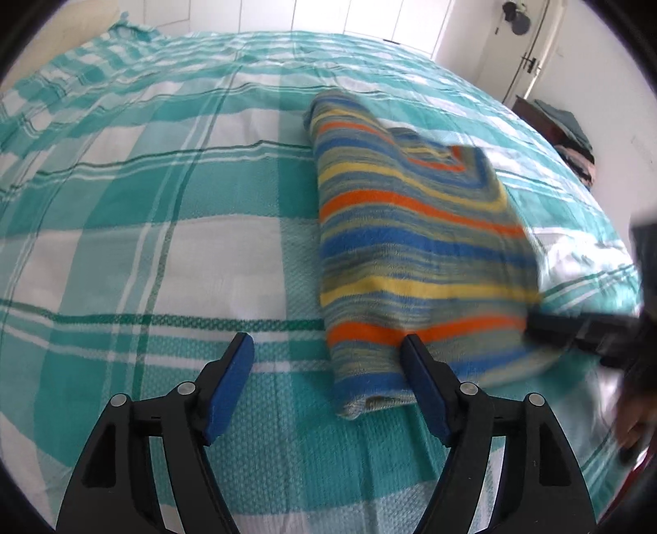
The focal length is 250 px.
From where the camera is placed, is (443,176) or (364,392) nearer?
(364,392)

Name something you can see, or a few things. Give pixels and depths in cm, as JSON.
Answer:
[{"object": "folded striped garment", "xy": [415, 250], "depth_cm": 13.8}]

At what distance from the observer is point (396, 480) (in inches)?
3.39

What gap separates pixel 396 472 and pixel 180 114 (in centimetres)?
39.5

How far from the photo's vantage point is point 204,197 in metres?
0.166

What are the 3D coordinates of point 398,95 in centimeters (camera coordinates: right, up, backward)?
(12.7, 30.9, -35.2)

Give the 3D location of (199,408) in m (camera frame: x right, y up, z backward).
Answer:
(-0.039, -0.042, -0.063)

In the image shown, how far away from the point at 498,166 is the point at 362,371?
334mm

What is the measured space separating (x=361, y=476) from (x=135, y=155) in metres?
0.319

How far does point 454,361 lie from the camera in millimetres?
117

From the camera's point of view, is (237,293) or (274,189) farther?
(274,189)

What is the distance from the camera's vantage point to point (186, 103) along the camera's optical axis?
25.7 centimetres

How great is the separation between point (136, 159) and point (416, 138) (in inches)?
11.79

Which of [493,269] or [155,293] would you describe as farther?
[493,269]

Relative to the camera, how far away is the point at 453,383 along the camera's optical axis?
0.244ft

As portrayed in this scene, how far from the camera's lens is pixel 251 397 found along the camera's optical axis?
0.102 meters

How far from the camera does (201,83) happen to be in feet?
0.993

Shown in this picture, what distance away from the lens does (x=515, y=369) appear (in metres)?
0.120
